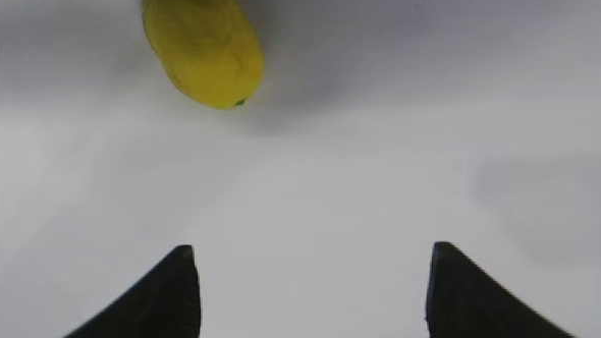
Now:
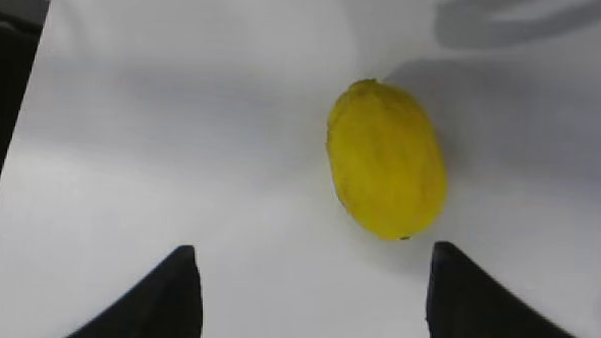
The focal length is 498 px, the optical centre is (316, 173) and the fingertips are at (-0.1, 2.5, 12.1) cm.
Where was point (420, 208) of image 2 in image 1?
[244, 76]
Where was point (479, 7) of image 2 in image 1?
out of view
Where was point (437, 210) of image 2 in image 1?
[263, 74]
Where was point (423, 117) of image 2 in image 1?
out of view
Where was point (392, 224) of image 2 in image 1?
[226, 96]
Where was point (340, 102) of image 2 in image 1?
out of view
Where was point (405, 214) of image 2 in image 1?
[234, 85]
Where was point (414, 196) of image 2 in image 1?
[236, 69]
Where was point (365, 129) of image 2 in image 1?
[173, 18]
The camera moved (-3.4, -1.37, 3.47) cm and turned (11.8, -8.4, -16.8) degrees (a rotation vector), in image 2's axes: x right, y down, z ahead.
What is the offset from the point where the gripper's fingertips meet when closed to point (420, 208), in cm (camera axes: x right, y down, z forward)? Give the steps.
Match in image 1: (244, 76)
Lens distortion: small
With the camera's turn undone = (244, 76) rotated by (-11.8, 8.4, 16.8) degrees = (333, 173)
Shift in x = 333 − 420 = -87 px
Pixels from centre = 333 − 316 = 17 px
Depth = (focal length × move right − pixels from centre × move ahead) ÷ shift = (498 × (-3.4) − 17 × 3.47) ÷ (-87) = (-1693.2 − 58.99) ÷ (-87) = -1752.19 ÷ (-87) = 20.1 cm
Right of the camera = (x − centre x) × depth ÷ focal length = (420 − 316) × 20.1 ÷ 498 = 4.2 cm
Down from the camera = (y − centre y) × depth ÷ focal length = (208 − 173) × 20.1 ÷ 498 = 1.4 cm
From the fingertips = (right, down, depth) − fingertips = (4.2, 1.4, 20.1) − (-0.1, 2.5, 12.1) = (4.3, -1.1, 8.0) cm
If I closed now, would that point be between the fingertips? no
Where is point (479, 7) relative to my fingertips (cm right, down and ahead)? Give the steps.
Match in image 1: out of view, so can't triangulate
Depth by eye ≈ 25.6 cm
Right of the camera ≈ 8.3 cm
Down from the camera ≈ -8.4 cm
From the fingertips = (right, down, depth) − fingertips = (8.3, -8.4, 25.6) − (-0.1, 2.5, 12.1) = (8.4, -10.9, 13.5) cm
If I closed now, would that point be between the fingertips? no
